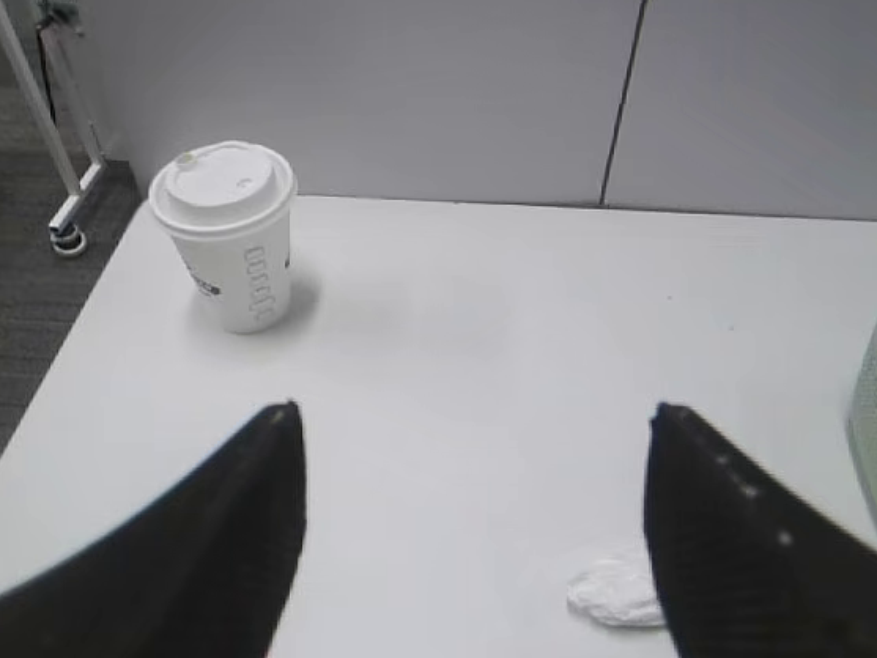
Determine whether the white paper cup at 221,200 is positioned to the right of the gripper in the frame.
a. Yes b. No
b
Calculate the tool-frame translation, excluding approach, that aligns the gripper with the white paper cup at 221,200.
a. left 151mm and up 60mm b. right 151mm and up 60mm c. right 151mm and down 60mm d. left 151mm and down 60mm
d
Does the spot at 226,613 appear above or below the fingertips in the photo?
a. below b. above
a
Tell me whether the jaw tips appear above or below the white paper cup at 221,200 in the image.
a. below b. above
a
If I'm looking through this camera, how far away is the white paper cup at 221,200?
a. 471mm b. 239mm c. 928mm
a
